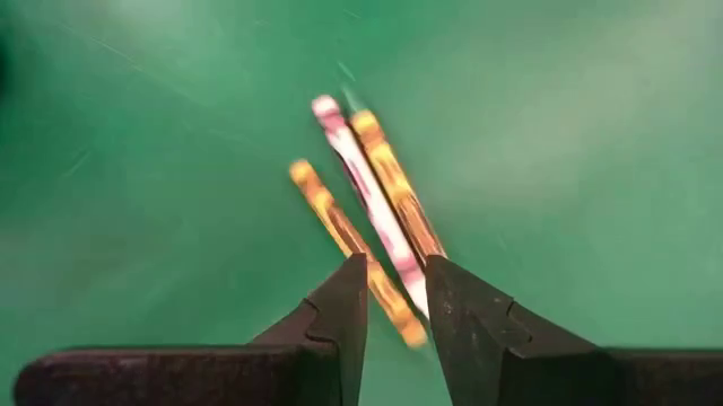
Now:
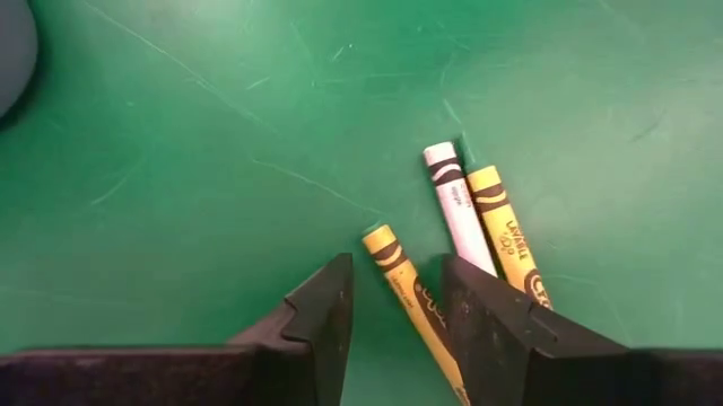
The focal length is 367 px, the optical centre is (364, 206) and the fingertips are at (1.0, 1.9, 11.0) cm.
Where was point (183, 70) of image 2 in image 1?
[122, 58]
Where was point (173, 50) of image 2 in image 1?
[111, 42]
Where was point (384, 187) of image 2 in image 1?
[291, 135]
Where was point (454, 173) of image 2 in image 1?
[338, 120]
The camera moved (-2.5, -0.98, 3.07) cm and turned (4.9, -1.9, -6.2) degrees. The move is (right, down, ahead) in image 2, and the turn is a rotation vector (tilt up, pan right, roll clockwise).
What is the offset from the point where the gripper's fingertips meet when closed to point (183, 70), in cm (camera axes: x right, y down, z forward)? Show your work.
In image 1: (122, 58)
Lens distortion: small, but the point shifts too little to triangulate reliably
Depth by eye ≈ 11.6 cm
Right of the camera = (x − centre x) × depth / focal length = (183 − 364) × 11.6 / 367 = -5.7 cm
Down from the camera = (y − centre y) × depth / focal length = (70 − 206) × 11.6 / 367 = -4.3 cm
Offset = (right, down, depth) − fingertips = (-5.7, -4.3, 11.6) − (1.0, 1.9, 11.0) = (-6.7, -6.2, 0.6) cm
Is that point where the fingertips would close? no
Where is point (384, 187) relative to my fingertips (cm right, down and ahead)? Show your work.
In image 1: (291, 135)
Lens distortion: small
Without the rotation = (291, 135) rotated by (-4.9, 1.9, 6.2) degrees = (311, 161)
Parallax in x = 311 − 384 = -73 px
Pixels from centre = 311 − 364 = -53 px
Depth = (focal length × move right − pixels from centre × move ahead) / parallax = (367 × (-2.5) − (-53) × 3.07) / (-73) = (-917.5 − (-162.71)) / (-73) = -754.79 / (-73) = 10.3 cm
Right of the camera = (x − centre x) × depth / focal length = (384 − 364) × 10.3 / 367 = 0.6 cm
Down from the camera = (y − centre y) × depth / focal length = (187 − 206) × 10.3 / 367 = -0.5 cm
Offset = (right, down, depth) − fingertips = (0.6, -0.5, 10.3) − (1.0, 1.9, 11.0) = (-0.4, -2.4, -0.7) cm
Is that point where the fingertips would close? no
